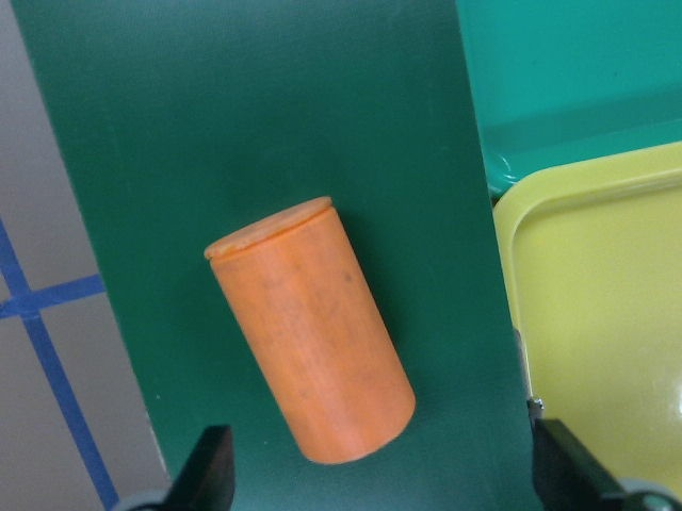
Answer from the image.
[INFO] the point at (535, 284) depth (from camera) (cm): 26.8
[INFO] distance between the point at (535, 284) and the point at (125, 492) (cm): 25.8
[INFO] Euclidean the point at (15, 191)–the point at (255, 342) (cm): 17.1
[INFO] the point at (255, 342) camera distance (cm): 15.9
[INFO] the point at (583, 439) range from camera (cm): 28.8
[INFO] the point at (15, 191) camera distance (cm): 24.6
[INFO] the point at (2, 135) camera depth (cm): 24.0
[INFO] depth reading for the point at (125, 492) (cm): 28.2
